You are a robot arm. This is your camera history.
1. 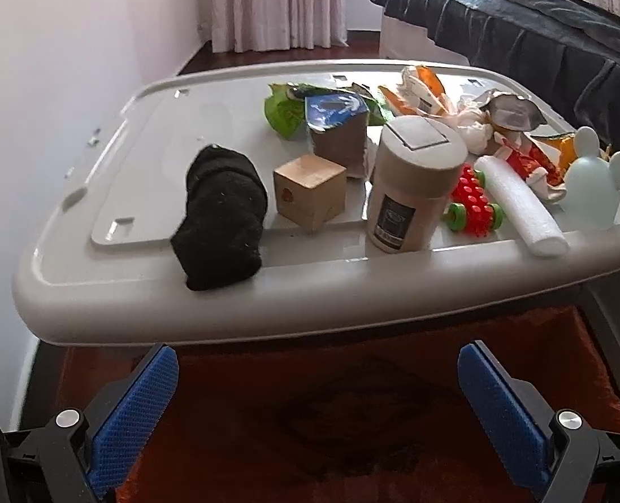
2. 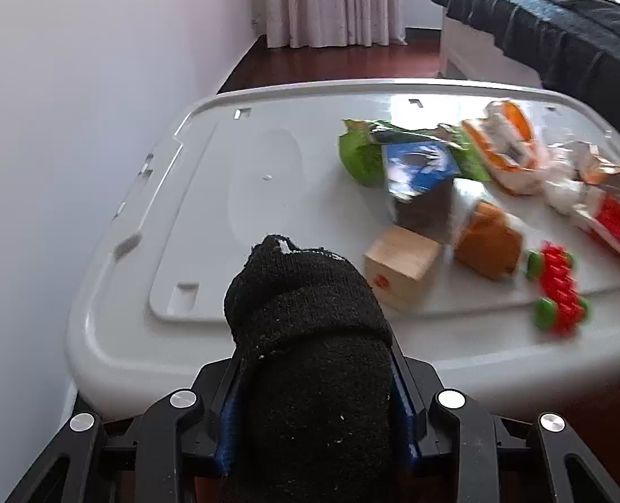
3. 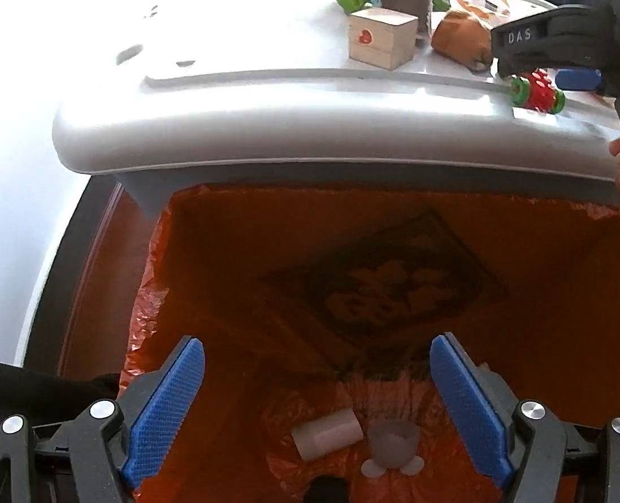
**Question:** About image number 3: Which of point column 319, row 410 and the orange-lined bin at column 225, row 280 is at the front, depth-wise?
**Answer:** orange-lined bin at column 225, row 280

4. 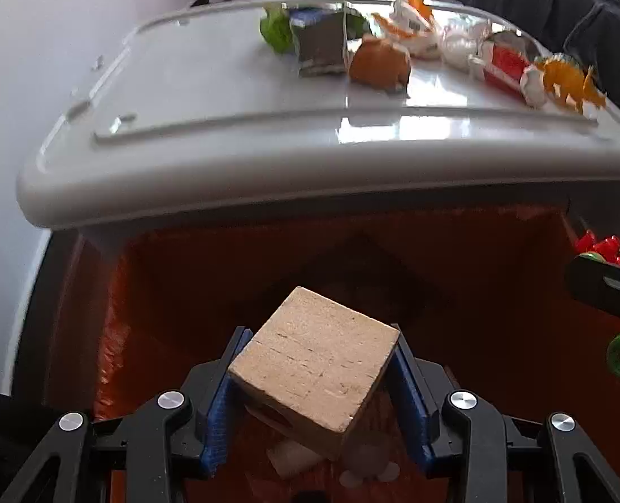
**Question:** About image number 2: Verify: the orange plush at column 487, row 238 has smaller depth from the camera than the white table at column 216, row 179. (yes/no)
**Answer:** yes

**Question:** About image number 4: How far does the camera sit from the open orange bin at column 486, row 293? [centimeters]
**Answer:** 32.5

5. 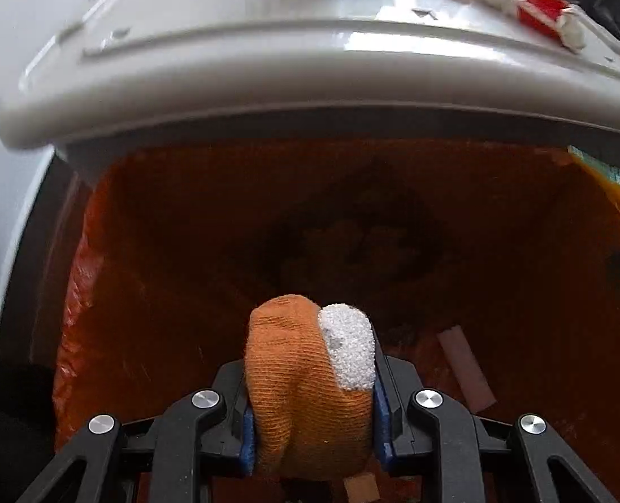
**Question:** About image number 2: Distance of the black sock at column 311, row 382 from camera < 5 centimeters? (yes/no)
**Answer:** no

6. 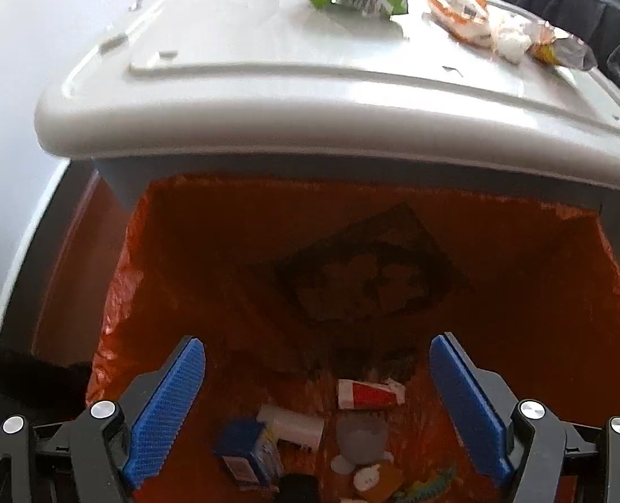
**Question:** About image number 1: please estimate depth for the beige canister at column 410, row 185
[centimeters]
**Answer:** 17.0

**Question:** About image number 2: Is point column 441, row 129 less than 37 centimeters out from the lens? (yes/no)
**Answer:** yes

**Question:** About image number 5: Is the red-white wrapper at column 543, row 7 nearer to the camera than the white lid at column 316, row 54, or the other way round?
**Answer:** white lid

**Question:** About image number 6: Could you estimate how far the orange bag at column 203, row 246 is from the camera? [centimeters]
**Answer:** 25.6

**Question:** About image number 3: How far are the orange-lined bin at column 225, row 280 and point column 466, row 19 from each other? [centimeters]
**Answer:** 27.4

